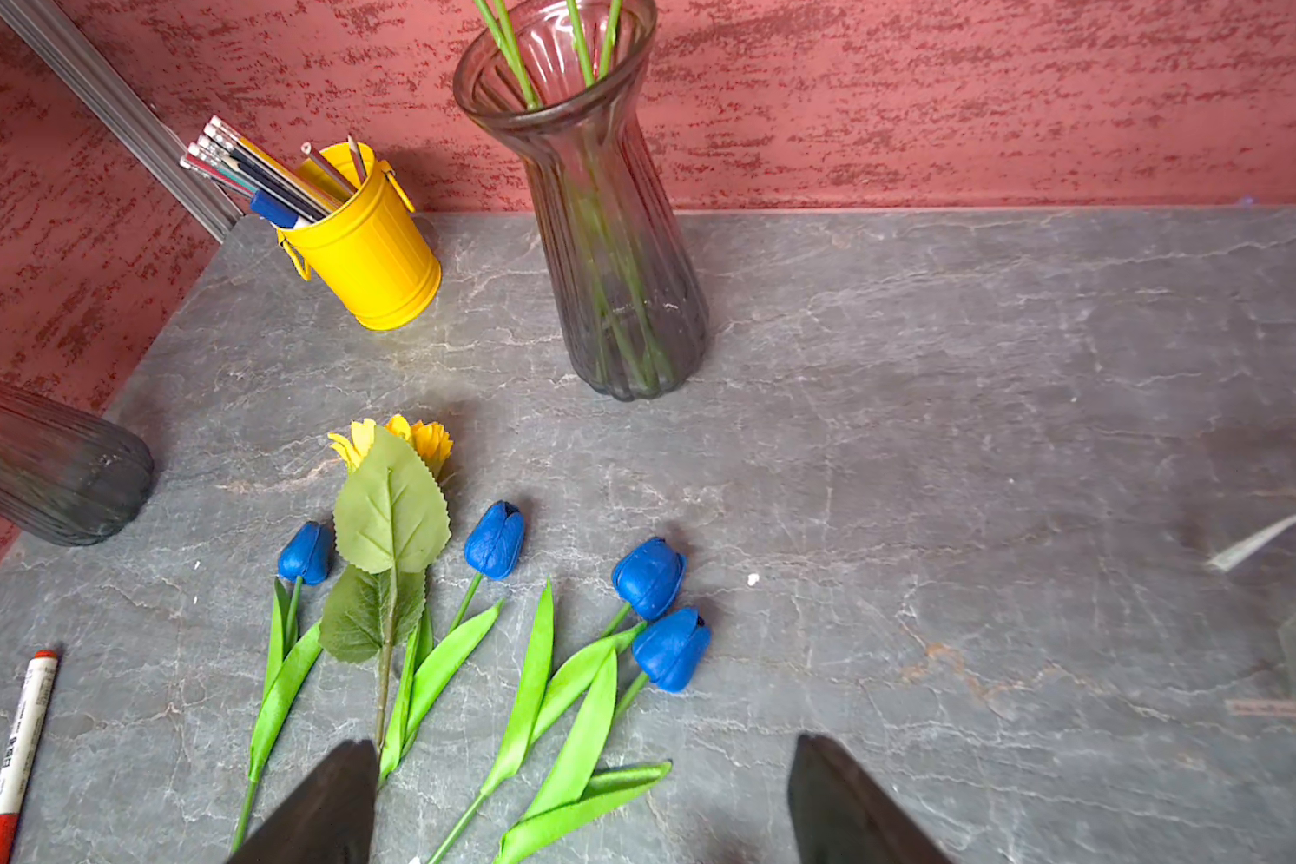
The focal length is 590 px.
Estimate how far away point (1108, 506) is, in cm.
30.6
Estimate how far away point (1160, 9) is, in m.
0.317
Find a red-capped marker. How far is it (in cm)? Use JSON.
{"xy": [43, 665], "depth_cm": 44.9}
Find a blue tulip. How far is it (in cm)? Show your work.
Pixel: (495, 543)
Edges: (479, 571), (518, 510)
Apparent size = sqrt((518 - 479)^2 + (571 - 510)^2) = 72 px
Physical size: about 4.3 cm
Depth = focal length * physical size / apparent size = 590 * 4.3 / 72 = 35.2 cm
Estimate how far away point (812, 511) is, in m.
0.350
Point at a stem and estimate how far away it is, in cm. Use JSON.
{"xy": [483, 795], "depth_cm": 32.0}
